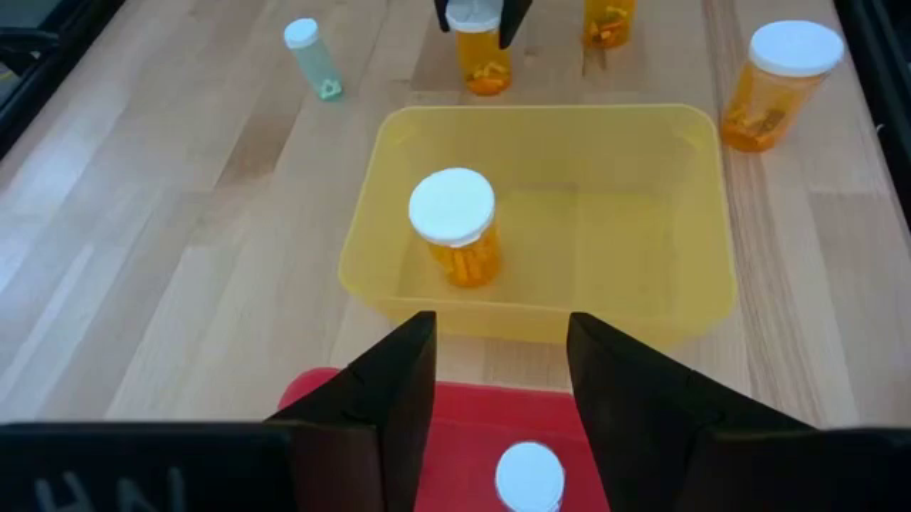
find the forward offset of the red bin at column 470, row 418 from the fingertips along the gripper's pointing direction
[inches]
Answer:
4.2 inches.
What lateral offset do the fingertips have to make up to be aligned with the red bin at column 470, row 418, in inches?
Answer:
Left: 0.2 inches.
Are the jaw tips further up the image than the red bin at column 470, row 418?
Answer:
Yes.
